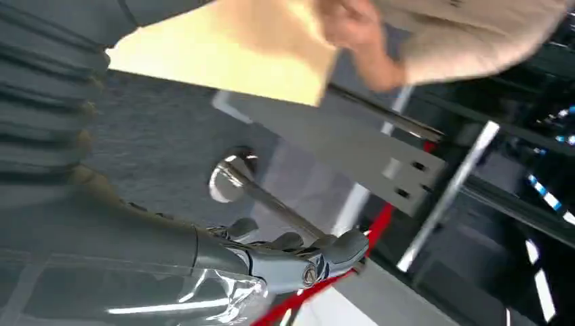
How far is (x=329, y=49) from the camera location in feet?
1.800
